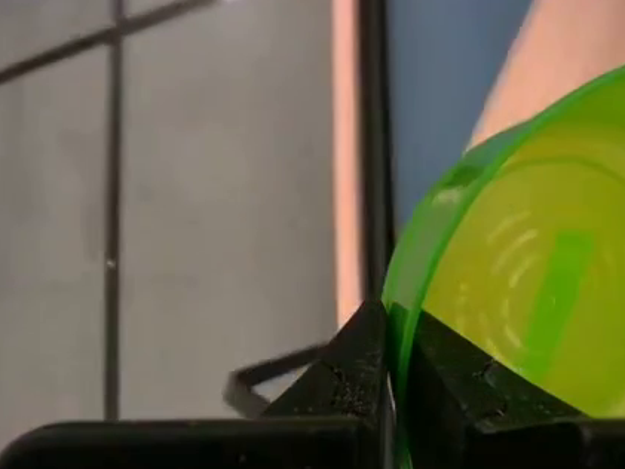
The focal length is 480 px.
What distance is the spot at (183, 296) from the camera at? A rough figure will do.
155 cm
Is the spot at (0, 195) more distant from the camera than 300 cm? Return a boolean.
false
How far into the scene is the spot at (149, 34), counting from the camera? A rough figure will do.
177 cm
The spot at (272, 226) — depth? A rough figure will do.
141 cm
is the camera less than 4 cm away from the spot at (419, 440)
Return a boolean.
false
